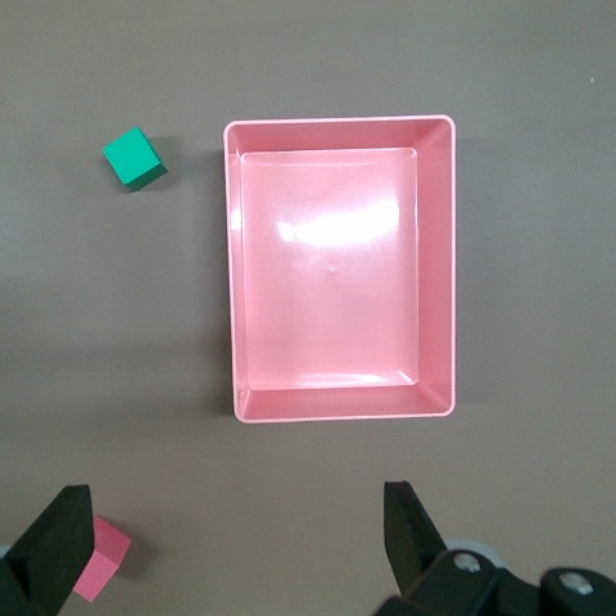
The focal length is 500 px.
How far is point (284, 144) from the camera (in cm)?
58.3
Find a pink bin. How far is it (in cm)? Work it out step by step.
Location: (236, 270)
Edge pixels: (338, 119), (348, 418)
Size in pixels = √((348 - 338)² + (418 - 119)²) = 299 px
Physical size ≈ 33.1 cm
Distance from the camera = focal length × physical size / size in pixels = 500 × 33.1 / 299 = 55.4 cm
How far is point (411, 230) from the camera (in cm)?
61.6
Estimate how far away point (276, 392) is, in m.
0.64
